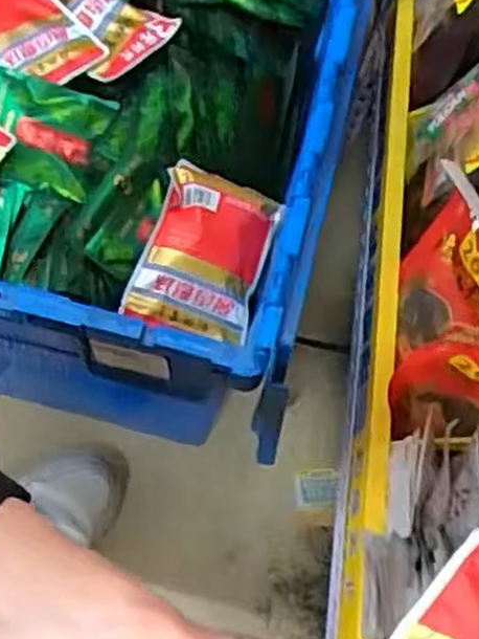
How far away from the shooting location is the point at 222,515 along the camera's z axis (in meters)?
0.893

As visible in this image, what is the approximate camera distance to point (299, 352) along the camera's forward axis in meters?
0.933

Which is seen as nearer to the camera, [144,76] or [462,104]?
[462,104]

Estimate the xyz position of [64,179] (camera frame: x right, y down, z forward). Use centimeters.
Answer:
(-15.0, -11.8, 68.5)

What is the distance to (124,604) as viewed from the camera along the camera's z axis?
0.263m

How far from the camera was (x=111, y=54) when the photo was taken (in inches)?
27.98

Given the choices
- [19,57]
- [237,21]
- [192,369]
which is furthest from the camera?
[237,21]

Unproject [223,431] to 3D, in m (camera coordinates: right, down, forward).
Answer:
(-0.019, 0.124, 0.891)

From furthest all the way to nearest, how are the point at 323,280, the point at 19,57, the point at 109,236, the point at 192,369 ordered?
1. the point at 323,280
2. the point at 19,57
3. the point at 109,236
4. the point at 192,369

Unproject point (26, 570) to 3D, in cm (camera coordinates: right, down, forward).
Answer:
(-7.2, 8.5, 26.4)

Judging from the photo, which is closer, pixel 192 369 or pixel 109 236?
pixel 192 369

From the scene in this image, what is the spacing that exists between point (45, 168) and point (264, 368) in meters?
0.275

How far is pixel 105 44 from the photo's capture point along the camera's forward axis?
2.349 feet

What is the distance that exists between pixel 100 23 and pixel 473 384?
1.468 feet

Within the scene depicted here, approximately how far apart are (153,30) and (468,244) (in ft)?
1.104

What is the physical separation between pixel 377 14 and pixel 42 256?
472mm

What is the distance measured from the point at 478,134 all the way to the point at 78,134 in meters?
0.323

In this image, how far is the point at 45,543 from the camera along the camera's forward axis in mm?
273

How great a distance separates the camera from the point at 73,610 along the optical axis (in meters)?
0.260

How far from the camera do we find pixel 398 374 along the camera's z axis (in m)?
0.590

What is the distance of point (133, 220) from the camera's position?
0.637 m

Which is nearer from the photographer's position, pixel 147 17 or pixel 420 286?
pixel 420 286

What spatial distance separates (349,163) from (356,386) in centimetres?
41.4
